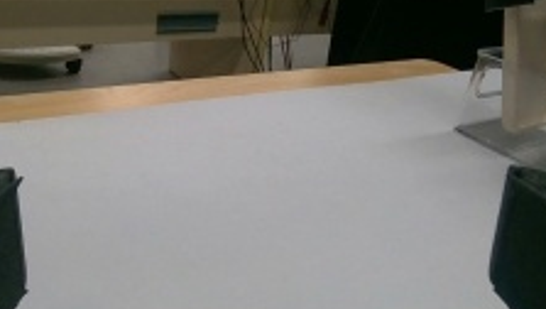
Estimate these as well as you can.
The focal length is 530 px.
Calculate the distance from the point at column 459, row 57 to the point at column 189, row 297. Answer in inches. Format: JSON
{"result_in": 54.8}
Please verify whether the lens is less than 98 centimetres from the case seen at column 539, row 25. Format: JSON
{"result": true}
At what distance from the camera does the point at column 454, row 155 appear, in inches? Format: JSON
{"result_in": 18.0}
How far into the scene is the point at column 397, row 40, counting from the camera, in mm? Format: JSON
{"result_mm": 1577}
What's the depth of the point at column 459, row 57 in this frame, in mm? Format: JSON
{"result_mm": 1496}
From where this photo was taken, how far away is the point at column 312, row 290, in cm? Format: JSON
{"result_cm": 27.3}
